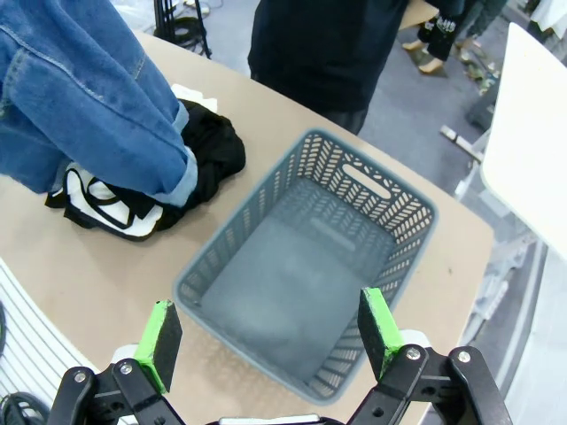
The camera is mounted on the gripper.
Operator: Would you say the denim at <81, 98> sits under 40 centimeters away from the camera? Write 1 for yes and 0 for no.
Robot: 1
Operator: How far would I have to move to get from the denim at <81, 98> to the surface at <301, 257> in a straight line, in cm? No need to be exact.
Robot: About 37 centimeters apart.
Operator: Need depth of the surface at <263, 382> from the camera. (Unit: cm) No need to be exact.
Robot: 42 centimeters or so.
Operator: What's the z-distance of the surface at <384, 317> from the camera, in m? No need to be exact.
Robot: Estimated at 0.11 meters.
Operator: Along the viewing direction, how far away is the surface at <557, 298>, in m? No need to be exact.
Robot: It's 1.25 meters away.
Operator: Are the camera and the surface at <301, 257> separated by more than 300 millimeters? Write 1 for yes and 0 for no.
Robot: 1
